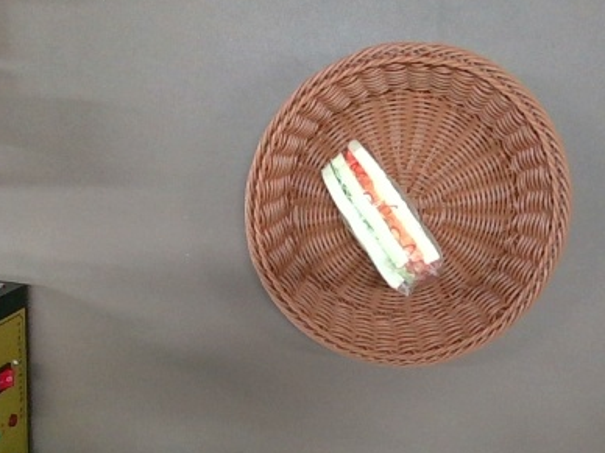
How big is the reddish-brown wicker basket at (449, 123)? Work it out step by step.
Physical size ≈ 28.9 cm
Edges: (247, 204), (569, 204)
Size in the image = 569 - 247 = 322 px
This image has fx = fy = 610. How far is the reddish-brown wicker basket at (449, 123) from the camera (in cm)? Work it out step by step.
Depth = focal length · physical size / size in the image = 610 · 28.9 / 322 = 54.7 cm
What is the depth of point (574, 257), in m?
0.603
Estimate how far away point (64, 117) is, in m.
0.596
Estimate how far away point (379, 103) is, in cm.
56.5
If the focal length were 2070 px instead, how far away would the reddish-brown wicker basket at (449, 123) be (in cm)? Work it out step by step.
Depth = focal length · physical size / size in the image = 2070 · 28.9 / 322 = 185.8 cm
